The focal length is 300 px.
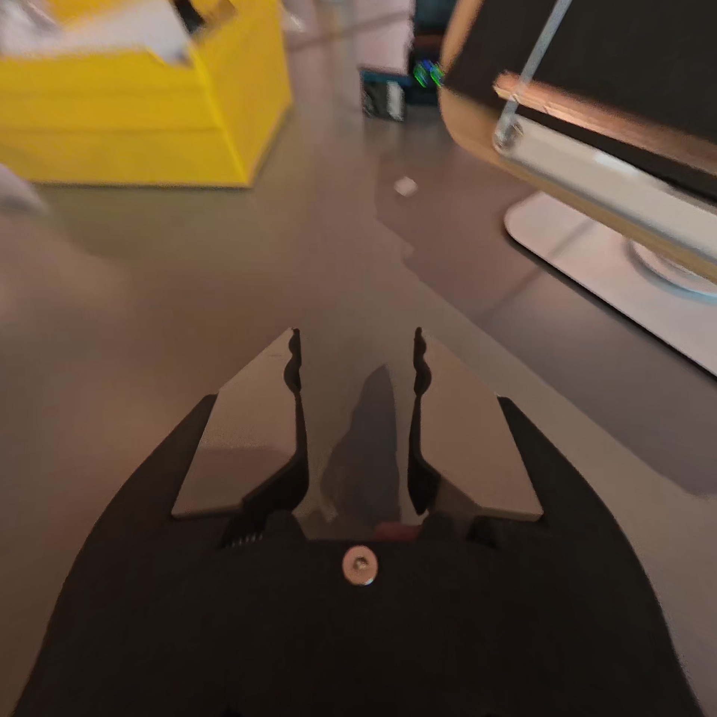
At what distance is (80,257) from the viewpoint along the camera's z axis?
26.8 centimetres

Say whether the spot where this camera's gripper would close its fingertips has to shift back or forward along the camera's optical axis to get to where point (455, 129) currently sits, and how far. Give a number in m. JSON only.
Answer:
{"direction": "forward", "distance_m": 0.028}

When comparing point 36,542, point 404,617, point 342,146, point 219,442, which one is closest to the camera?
point 404,617

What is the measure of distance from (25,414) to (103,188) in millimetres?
256

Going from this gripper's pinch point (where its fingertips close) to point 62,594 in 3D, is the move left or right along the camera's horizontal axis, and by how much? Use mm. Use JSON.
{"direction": "left", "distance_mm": 48}

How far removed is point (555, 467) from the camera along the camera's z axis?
2.80 inches

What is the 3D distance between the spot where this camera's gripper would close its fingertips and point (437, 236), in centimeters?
14.7

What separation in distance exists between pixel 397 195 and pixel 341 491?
0.844 feet

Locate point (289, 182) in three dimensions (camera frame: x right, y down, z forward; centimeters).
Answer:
(-6.9, -17.7, 30.1)

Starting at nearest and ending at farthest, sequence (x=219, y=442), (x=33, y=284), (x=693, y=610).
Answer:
(x=219, y=442), (x=693, y=610), (x=33, y=284)

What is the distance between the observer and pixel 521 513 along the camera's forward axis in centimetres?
6.2

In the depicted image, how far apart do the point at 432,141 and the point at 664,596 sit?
387mm

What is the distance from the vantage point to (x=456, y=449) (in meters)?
0.07

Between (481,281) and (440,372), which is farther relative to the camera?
(481,281)

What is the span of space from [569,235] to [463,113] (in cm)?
12.9

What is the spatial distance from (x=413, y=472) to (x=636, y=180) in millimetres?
145

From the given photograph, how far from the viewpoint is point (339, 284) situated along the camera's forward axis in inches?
9.13

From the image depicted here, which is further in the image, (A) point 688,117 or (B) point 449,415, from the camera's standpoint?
(A) point 688,117

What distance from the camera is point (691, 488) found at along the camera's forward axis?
0.489 feet

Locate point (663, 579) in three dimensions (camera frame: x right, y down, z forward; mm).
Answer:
(134, 98, 133)

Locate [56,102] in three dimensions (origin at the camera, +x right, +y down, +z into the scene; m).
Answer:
(-0.247, -0.210, 0.247)

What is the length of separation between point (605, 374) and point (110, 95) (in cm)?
40.9

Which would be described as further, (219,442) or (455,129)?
(455,129)

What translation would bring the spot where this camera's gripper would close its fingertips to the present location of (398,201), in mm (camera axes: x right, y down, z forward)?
(37, -130, 122)

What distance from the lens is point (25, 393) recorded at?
205mm

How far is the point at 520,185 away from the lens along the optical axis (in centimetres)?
27.5

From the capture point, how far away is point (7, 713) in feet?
0.42
